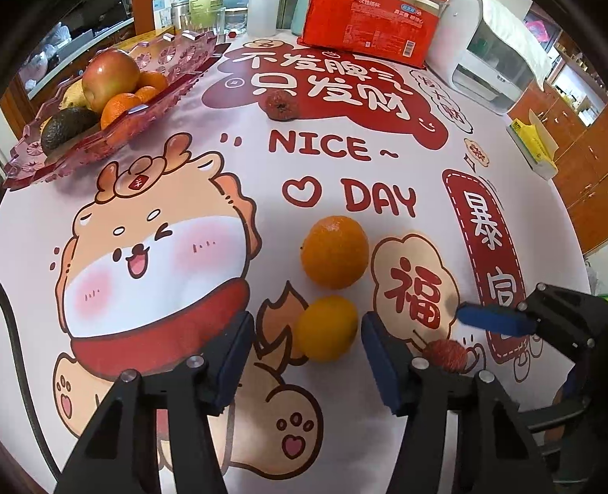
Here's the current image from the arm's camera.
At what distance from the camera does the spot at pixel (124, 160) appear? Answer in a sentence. Its depth is about 167 mm.
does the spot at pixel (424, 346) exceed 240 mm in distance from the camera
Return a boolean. False
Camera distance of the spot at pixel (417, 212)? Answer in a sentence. It's 185 mm away.
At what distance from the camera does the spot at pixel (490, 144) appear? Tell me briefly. Estimated at 293 mm.
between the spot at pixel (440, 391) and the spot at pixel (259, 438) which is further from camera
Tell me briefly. Looks like the spot at pixel (259, 438).
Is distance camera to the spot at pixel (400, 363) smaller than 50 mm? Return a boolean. False
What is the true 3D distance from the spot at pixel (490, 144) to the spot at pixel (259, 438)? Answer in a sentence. My estimate is 498 mm.
